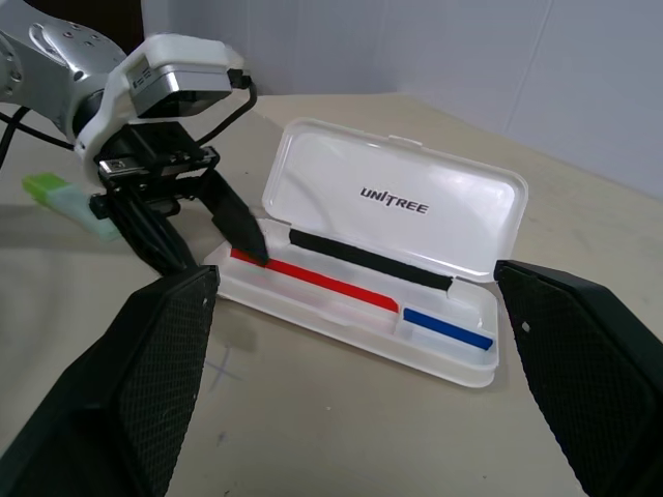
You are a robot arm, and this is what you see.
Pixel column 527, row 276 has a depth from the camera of 0.09 metres.
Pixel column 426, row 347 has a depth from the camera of 0.23 metres.
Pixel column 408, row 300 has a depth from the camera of 0.27 metres.
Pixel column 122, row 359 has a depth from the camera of 0.06 metres.
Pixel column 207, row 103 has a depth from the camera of 0.21 metres.
